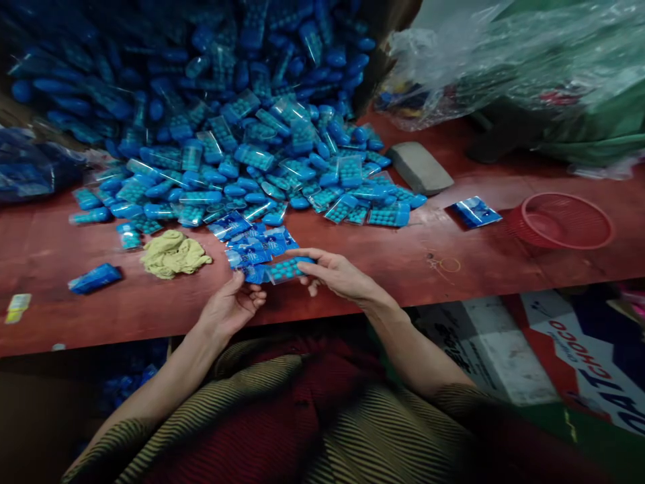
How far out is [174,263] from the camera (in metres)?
0.311

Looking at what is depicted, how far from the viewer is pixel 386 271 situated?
1.341 ft

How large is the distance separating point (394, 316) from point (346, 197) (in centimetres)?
26.7

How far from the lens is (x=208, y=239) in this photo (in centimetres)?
35.9

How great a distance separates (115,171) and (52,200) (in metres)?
0.162

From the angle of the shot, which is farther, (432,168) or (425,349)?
(432,168)

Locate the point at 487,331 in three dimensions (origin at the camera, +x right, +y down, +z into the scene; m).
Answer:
(0.536, 0.398, 0.847)

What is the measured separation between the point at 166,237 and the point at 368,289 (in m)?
0.339

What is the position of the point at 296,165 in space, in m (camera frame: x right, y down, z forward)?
(-0.050, -0.189, 0.395)

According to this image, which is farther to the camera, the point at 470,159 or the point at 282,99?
the point at 470,159

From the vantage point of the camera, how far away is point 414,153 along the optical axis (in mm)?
469

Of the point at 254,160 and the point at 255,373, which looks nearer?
the point at 255,373

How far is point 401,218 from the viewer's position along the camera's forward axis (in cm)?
43.2

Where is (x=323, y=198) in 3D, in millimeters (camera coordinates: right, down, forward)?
(-1, -108, 408)

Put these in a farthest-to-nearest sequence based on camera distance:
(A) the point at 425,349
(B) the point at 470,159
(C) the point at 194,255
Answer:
(B) the point at 470,159, (C) the point at 194,255, (A) the point at 425,349

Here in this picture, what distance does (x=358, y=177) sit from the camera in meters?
0.410

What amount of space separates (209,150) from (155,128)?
10.6cm

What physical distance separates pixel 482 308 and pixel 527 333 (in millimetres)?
150

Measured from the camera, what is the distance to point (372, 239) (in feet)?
1.394

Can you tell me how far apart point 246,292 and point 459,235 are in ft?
1.359

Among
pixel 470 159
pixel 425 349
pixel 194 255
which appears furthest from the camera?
pixel 470 159

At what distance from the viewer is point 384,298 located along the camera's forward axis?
275 mm

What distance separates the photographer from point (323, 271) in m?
0.274
